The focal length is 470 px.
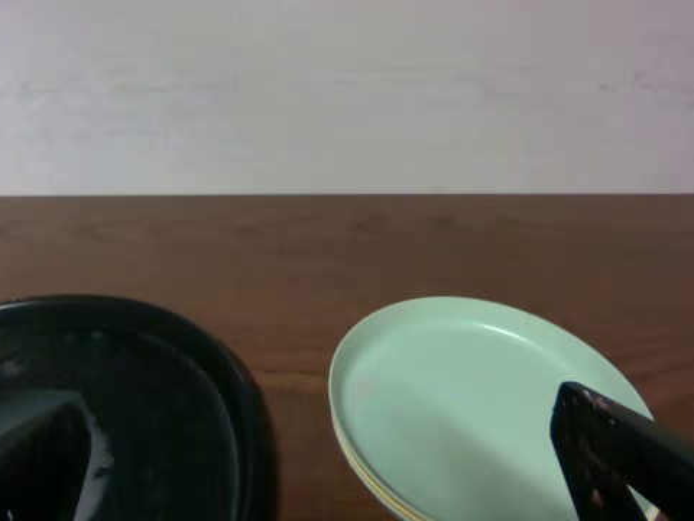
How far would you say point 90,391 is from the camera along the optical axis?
31.5 cm

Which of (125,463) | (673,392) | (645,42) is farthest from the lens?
(645,42)

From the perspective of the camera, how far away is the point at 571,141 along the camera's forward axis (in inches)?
23.04

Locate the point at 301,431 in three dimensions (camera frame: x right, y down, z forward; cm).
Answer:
(-2.9, 10.9, 29.6)

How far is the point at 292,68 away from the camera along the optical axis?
1.749 feet

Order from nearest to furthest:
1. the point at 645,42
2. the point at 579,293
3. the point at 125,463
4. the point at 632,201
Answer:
the point at 125,463, the point at 579,293, the point at 645,42, the point at 632,201

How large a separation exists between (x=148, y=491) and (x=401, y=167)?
0.461m

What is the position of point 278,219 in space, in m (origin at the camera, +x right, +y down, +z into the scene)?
(-0.084, -0.049, 0.560)

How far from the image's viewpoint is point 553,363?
336 millimetres

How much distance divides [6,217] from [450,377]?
57.0 cm

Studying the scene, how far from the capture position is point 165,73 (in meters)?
0.534

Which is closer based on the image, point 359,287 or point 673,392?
point 673,392

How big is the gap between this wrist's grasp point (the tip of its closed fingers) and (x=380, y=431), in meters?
0.213

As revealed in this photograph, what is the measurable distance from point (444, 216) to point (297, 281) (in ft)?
0.716

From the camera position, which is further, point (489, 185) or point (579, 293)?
point (489, 185)

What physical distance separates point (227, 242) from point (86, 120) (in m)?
0.259

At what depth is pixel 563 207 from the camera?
1.948 feet

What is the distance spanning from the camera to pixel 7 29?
0.509 meters

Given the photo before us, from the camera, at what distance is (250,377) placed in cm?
33.6

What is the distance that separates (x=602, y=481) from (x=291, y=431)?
0.771ft

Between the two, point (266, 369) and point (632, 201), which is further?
point (632, 201)

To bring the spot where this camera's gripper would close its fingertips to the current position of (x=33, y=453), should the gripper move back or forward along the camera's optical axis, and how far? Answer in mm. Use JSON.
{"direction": "back", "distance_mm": 20}

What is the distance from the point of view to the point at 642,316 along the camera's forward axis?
409mm

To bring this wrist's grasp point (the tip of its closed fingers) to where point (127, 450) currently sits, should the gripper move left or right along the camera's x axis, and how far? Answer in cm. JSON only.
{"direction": "left", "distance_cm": 12.6}

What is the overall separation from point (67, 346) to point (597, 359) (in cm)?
38.5

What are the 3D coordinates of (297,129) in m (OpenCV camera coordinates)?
(-0.062, -0.160, 0.572)

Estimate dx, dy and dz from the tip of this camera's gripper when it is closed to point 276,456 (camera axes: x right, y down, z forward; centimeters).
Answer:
(-3.4, 8.3, 18.5)
